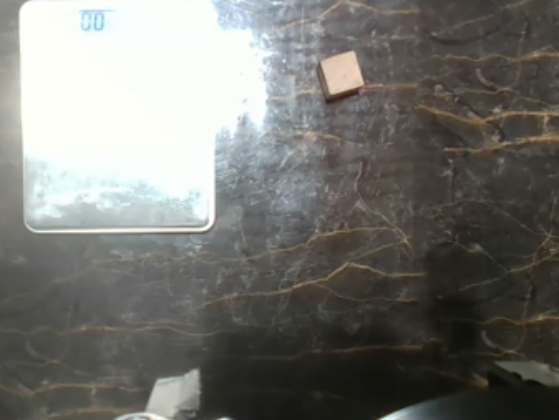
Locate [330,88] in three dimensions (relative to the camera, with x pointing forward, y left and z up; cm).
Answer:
(40.7, -2.7, 6.5)

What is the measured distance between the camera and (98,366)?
0.418 m

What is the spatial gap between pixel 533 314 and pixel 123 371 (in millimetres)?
233

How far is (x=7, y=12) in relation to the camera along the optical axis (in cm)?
40.9

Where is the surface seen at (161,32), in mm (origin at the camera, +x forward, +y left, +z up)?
(413, 65, 99)

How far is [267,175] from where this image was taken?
16.64 inches

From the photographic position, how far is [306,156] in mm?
424

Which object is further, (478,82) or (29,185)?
(478,82)

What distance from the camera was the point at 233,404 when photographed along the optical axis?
42.4 cm

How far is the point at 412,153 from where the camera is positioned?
16.92 inches

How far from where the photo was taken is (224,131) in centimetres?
42.0

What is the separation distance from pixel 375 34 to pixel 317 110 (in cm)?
5.3

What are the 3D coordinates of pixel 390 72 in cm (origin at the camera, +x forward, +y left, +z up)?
(42.8, -6.2, 7.7)

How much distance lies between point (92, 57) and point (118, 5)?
0.033 m

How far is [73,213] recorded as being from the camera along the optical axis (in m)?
0.406

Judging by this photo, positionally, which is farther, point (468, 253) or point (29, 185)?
point (468, 253)

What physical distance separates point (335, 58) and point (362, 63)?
0.94 inches

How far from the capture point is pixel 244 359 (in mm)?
424

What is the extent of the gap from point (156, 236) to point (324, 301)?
3.99 inches

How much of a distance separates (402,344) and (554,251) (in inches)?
3.92
